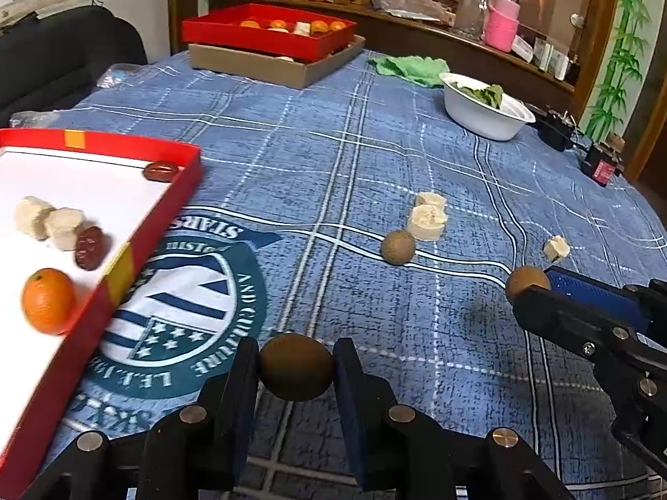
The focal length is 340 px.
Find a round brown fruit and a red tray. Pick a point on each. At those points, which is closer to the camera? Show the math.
Round brown fruit: at (296, 366), depth ≈ 10.4 cm
Red tray: at (75, 329), depth ≈ 13.1 cm
Depths: 10.4 < 13.1
Closer: round brown fruit
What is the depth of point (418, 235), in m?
0.23
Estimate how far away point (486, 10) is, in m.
0.58
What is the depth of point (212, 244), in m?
0.22
